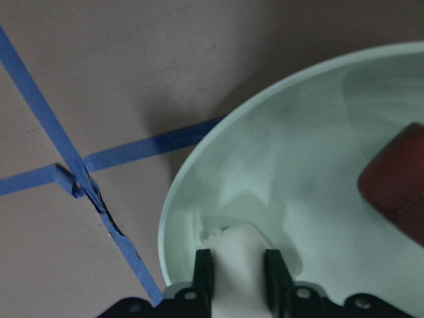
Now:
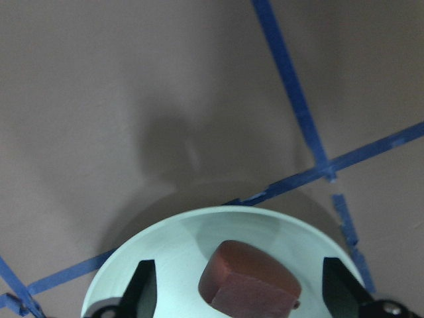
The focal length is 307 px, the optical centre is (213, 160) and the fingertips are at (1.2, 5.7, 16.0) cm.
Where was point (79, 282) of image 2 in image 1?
[158, 163]
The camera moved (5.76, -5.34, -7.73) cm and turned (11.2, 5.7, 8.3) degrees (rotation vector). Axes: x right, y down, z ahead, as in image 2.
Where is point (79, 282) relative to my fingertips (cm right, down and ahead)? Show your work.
Match in image 1: (158, 163)
Lens distortion: small
With the camera's turn undone = (158, 163) rotated by (-11.2, -5.7, -8.3) degrees = (130, 235)
Parallax in x = 130 - 79 = 51 px
Pixels from centre = 130 - 213 = -83 px
Depth = (focal length * move right - pixels from centre * move ahead) / parallax = (307 * 5.76 - (-83) * (-7.73)) / 51 = (1768.32 - 641.59) / 51 = 1126.73 / 51 = 22.1 cm
Right of the camera = (x - centre x) * depth / focal length = (79 - 213) * 22.1 / 307 = -9.6 cm
Down from the camera = (y - centre y) * depth / focal length = (282 - 160) * 22.1 / 307 = 8.8 cm
Offset = (right, down, depth) - fingertips = (-9.6, 8.8, 22.1) - (1.2, 5.7, 16.0) = (-10.8, 3.1, 6.1) cm
If I closed now, would that point be between the fingertips? no
